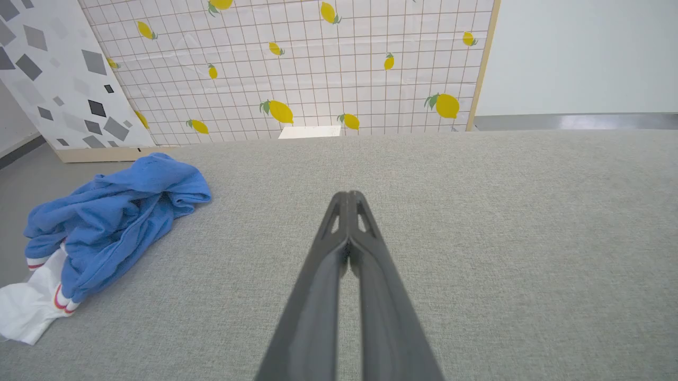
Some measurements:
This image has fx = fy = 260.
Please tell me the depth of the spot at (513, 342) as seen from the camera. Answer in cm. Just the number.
17.9
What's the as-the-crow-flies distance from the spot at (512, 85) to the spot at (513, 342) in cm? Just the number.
111.3
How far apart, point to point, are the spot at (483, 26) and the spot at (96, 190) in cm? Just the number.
95.3
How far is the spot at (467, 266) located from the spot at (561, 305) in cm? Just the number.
7.2
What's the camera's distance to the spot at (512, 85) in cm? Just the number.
99.9
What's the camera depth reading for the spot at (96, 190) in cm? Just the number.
24.6
